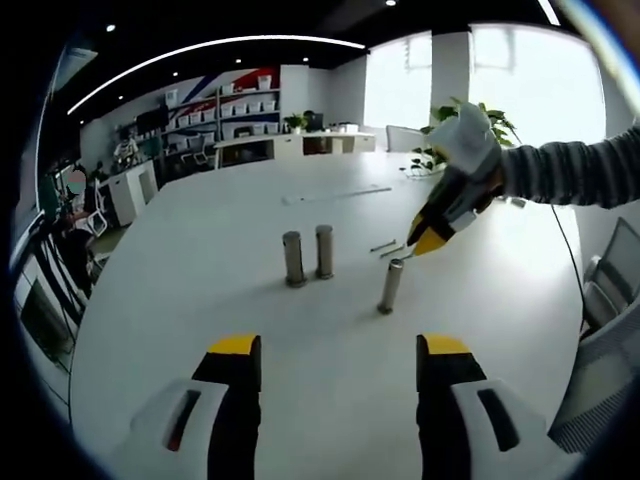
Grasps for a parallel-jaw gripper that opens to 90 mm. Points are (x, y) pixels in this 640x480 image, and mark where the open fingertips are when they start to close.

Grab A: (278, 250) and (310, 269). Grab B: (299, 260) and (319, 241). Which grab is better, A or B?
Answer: A

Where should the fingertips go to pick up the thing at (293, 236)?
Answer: [[275, 249], [315, 270]]

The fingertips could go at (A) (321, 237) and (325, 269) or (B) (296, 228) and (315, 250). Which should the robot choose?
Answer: A

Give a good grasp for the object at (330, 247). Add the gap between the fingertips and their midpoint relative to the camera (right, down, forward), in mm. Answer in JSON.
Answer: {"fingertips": [[311, 259], [335, 245]], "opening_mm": 39, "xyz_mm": [-10, 8, 245]}

